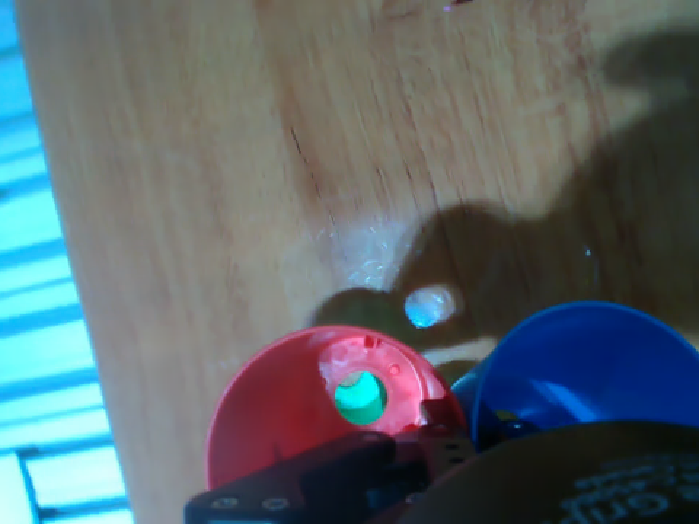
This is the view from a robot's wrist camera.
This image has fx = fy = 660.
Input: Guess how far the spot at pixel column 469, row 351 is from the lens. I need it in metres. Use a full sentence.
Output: Relative to the camera, the spot at pixel column 469, row 351 sits at a depth of 0.406m.
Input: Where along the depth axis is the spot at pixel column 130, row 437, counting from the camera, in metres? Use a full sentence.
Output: The spot at pixel column 130, row 437 is at a depth of 0.453m.
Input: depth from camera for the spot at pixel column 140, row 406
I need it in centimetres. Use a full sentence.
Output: The estimated depth of the spot at pixel column 140, row 406 from the camera is 45.1cm.
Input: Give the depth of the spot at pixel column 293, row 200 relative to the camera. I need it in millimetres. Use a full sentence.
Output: The spot at pixel column 293, row 200 has a depth from the camera of 422mm.
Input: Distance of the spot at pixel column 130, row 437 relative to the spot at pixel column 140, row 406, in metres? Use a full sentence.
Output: As the crow flies, the spot at pixel column 140, row 406 to the spot at pixel column 130, row 437 is 0.023m.
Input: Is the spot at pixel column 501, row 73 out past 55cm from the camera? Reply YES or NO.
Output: NO
